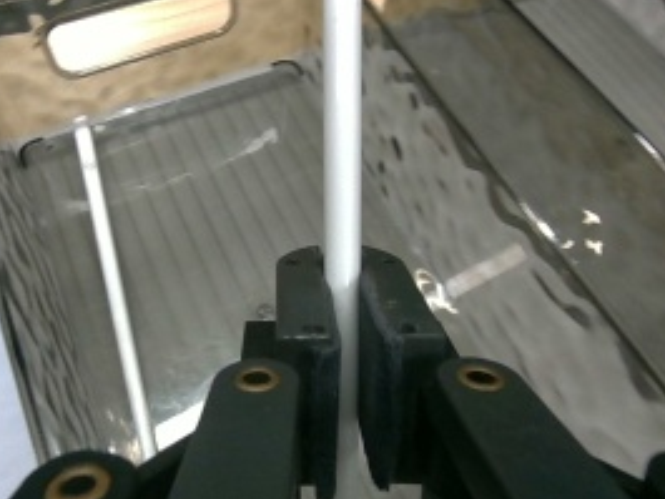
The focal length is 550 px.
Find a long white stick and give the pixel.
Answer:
[340, 104]

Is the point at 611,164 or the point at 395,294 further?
the point at 611,164

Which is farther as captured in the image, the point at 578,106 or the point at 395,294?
the point at 578,106

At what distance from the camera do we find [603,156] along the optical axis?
0.686ft

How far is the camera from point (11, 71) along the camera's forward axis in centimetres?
21.9

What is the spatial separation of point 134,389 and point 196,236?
71 millimetres

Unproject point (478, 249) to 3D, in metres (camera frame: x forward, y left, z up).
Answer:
(0.204, -0.053, 0.000)

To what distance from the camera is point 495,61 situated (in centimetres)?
24.0

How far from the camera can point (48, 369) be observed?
6.07 inches

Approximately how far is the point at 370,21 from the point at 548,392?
0.153m

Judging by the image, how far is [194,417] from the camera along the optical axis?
0.200m

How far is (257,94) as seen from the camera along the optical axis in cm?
28.1

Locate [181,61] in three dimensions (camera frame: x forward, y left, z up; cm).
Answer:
(26.2, 7.4, 9.2)

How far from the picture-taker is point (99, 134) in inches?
10.08

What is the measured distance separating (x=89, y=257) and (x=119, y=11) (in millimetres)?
104

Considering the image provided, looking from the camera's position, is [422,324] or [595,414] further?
[595,414]

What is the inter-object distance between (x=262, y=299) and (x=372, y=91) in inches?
3.92

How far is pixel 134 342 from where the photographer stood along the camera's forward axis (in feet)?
0.684
